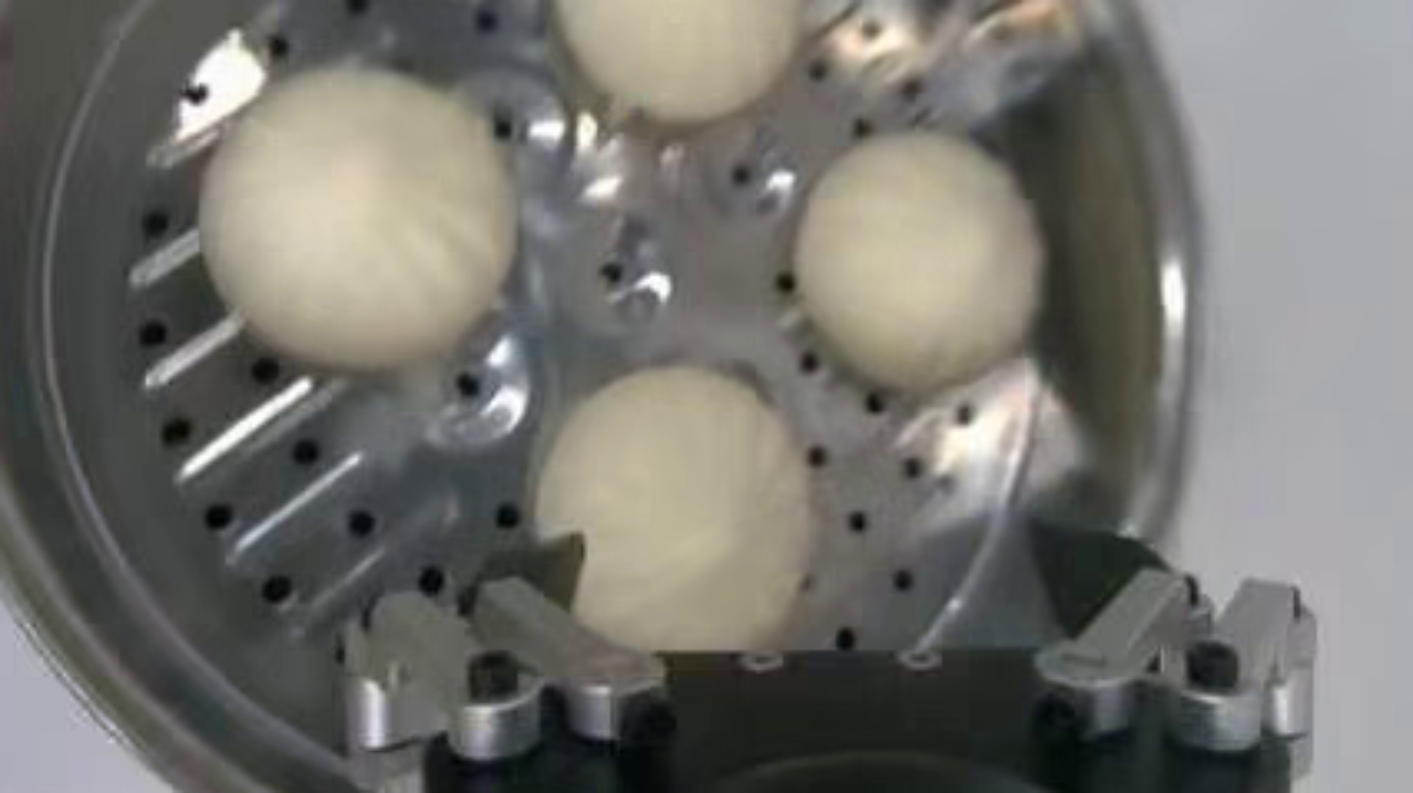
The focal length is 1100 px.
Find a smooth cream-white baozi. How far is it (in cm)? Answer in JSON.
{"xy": [353, 217], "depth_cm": 25.6}
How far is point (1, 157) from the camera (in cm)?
22.9
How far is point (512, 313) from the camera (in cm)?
30.3
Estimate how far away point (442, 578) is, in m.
0.289
